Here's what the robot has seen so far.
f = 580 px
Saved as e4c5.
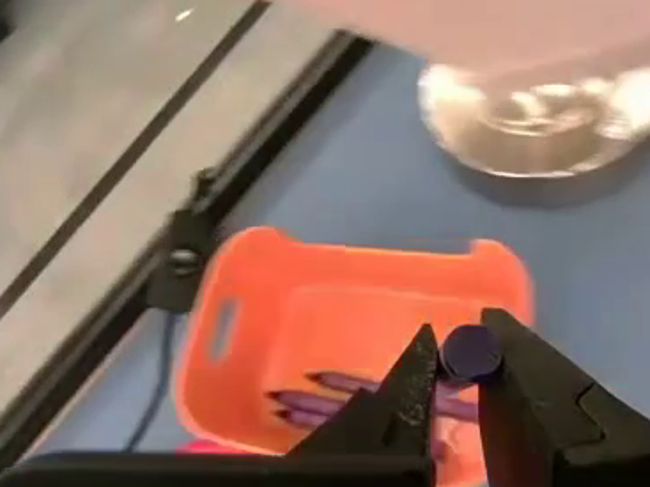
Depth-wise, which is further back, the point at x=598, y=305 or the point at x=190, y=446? The point at x=190, y=446
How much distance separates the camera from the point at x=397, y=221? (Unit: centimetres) ~32.7 centimeters
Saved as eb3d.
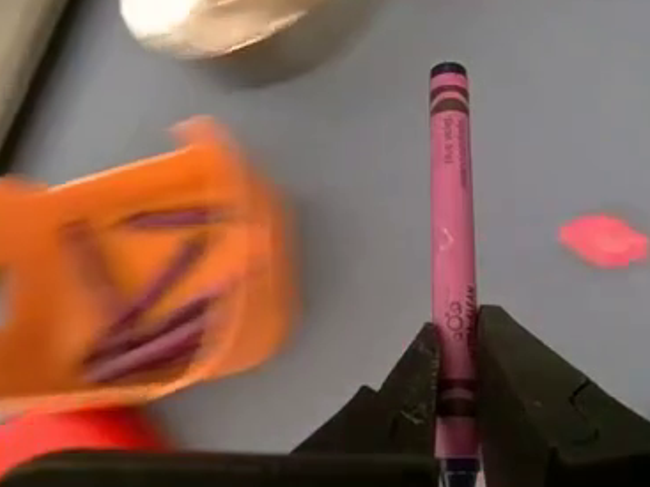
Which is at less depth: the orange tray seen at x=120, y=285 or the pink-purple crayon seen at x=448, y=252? The pink-purple crayon
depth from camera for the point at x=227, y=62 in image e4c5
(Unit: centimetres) ~168.8 centimeters
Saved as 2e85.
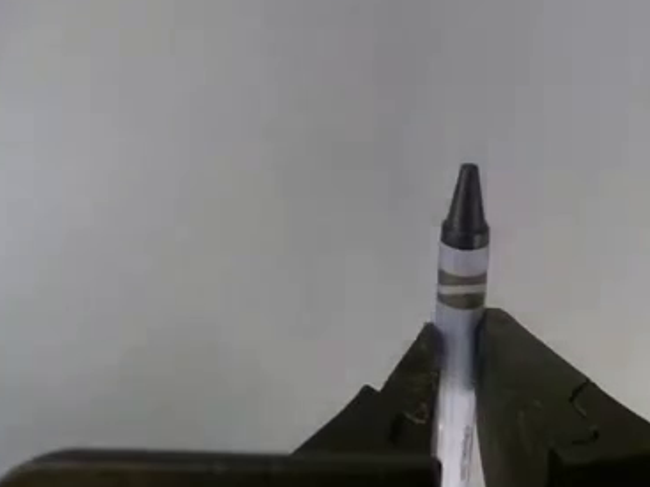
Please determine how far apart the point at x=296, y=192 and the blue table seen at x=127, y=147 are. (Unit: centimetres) ~3.8 centimeters
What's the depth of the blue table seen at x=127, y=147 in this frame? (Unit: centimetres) ~12.9 centimeters
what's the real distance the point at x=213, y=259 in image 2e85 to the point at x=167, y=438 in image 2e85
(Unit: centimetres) ~5.7 centimeters
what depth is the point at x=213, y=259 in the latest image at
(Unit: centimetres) ~13.9 centimeters
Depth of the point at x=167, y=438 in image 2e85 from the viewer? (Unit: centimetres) ~16.2 centimeters
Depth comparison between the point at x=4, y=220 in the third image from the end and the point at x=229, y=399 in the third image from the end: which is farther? The point at x=4, y=220 in the third image from the end
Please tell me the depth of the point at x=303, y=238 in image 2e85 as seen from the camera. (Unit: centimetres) ~13.6 centimeters
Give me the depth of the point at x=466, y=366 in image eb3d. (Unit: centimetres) ~8.6 centimeters
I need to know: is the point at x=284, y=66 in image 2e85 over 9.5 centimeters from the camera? Yes
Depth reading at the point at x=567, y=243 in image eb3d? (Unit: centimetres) ~20.8 centimeters
